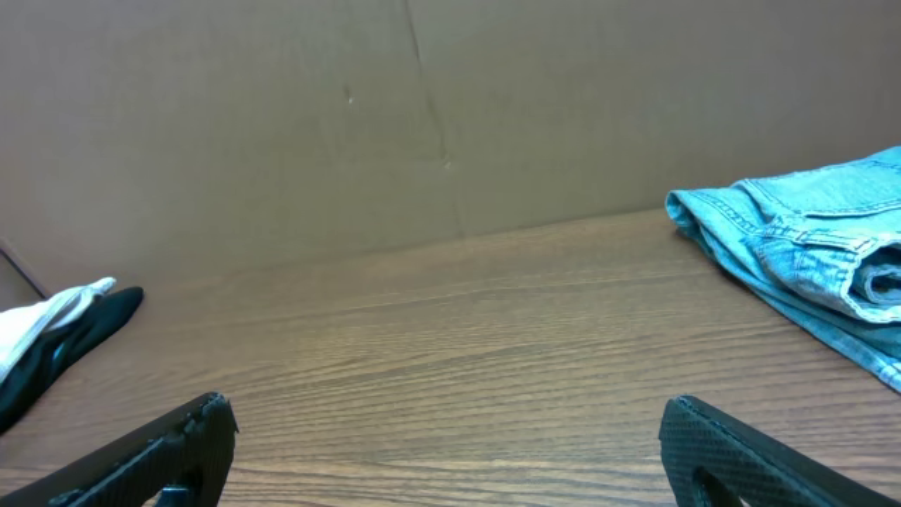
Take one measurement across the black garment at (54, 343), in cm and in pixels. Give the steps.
Real span: about 5.6 cm
Edges: (45, 332), (72, 363)
Span in pixels = sqrt((72 - 45)^2 + (363 - 332)^2) = 41 px
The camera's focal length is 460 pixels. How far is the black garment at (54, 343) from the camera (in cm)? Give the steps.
Depth = focal length * real span / span in pixels = 460 * 5.6 / 41 = 62.8 cm
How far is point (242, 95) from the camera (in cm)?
59.1
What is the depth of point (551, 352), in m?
0.390
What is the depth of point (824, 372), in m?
0.304
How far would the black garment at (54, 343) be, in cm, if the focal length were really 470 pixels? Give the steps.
Depth = focal length * real span / span in pixels = 470 * 5.6 / 41 = 64.2 cm
